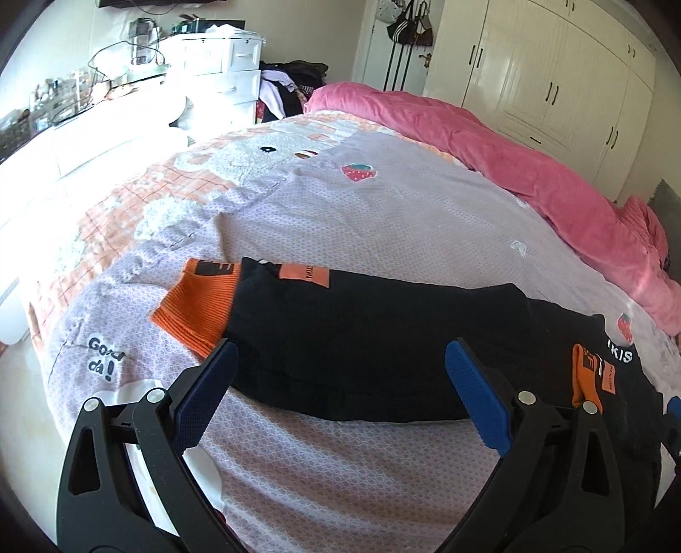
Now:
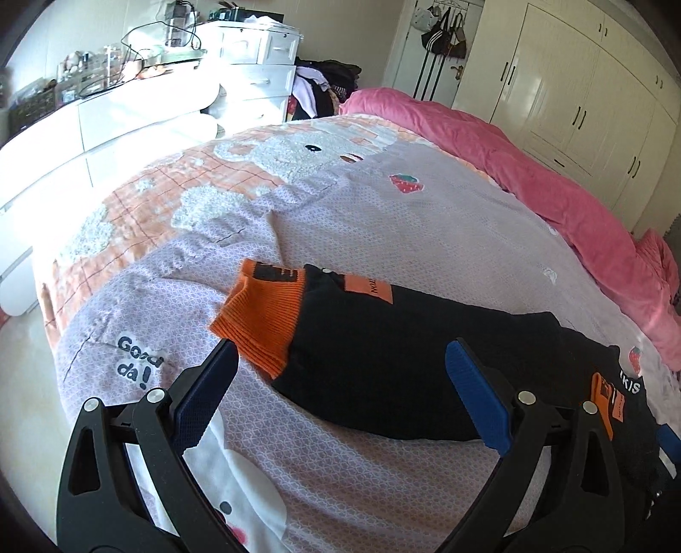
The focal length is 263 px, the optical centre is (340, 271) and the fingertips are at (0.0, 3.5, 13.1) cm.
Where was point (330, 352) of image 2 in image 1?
[261, 336]
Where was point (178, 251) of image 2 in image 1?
[137, 258]
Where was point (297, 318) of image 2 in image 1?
[231, 306]
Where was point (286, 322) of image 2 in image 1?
[220, 310]
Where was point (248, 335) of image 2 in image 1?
[183, 323]
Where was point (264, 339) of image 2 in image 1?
[198, 327]
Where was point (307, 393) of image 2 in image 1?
[243, 377]
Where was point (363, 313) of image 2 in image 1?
[298, 299]
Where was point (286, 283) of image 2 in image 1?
[222, 276]
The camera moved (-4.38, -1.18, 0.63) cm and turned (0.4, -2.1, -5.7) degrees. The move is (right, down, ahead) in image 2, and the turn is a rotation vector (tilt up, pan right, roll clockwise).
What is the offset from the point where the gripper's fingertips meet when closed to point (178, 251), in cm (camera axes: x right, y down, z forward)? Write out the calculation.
Same point in image 1: (137, 258)
Lens distortion: too large to triangulate
Depth ~ 19.8 cm
Right of the camera ~ -14.2 cm
Down from the camera ~ -1.7 cm
Offset = (right, down, depth) - fingertips = (-14.2, -1.7, 19.8) - (0.0, 3.5, 13.1) = (-14.2, -5.2, 6.7) cm
Would closing now pinch that exact spot? no
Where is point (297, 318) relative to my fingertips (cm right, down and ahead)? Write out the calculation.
Same point in image 1: (231, 306)
Lens distortion: too large to triangulate
Depth ~ 16.6 cm
Right of the camera ~ -2.8 cm
Down from the camera ~ 3.1 cm
Offset = (right, down, depth) - fingertips = (-2.8, 3.1, 16.6) - (0.0, 3.5, 13.1) = (-2.8, -0.4, 3.5) cm
Would closing now pinch that exact spot? no
